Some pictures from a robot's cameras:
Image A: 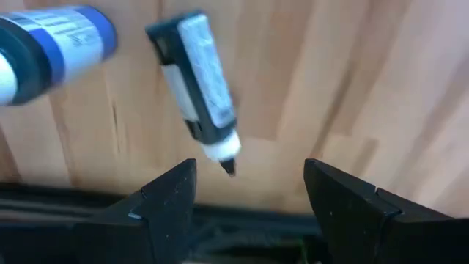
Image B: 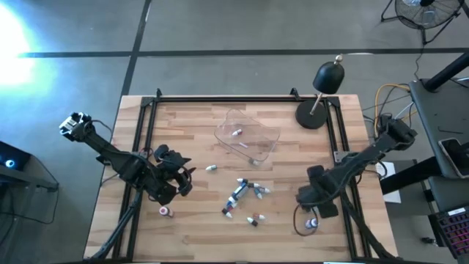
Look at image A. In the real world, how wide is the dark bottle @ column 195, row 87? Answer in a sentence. The real-world width of the dark bottle @ column 195, row 87 is close to 3.3 cm.
